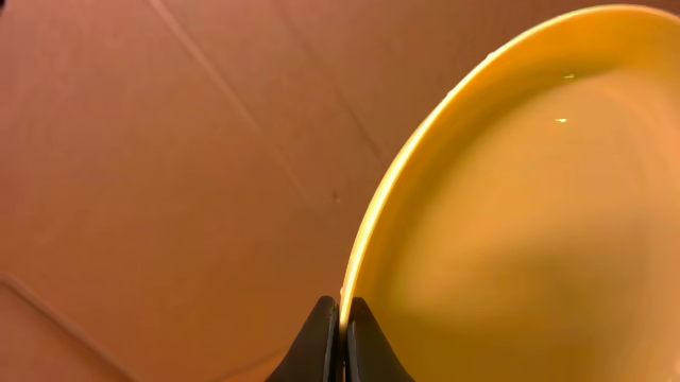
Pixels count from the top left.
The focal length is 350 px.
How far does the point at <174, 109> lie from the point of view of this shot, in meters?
I'd say 0.526 m.
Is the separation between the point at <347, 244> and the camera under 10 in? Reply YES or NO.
NO
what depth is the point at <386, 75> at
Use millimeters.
Maybe 486 mm.
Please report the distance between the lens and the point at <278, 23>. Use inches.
Estimated at 18.3 in.
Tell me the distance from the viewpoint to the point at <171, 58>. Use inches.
Approximately 19.4 in.
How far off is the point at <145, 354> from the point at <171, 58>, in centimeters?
That's roughly 66.5 cm.
